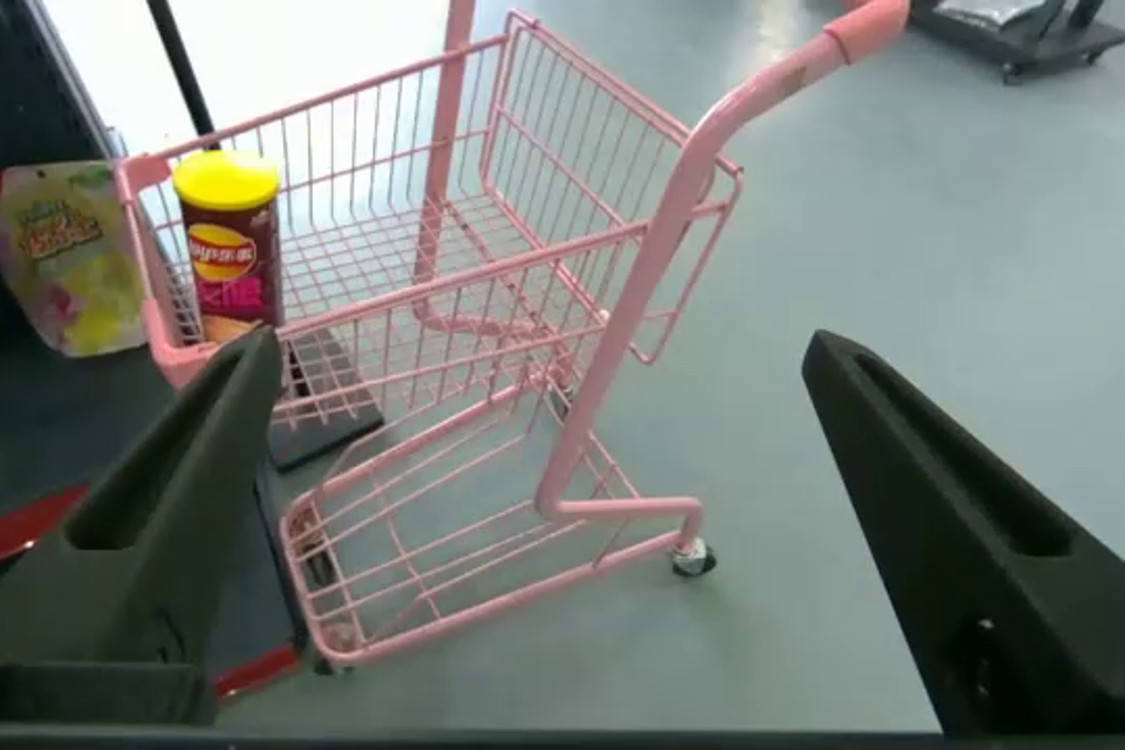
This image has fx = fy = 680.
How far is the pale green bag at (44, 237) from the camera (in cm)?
69.4
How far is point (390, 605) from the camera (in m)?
1.07
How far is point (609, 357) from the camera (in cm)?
61.9
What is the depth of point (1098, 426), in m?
1.37
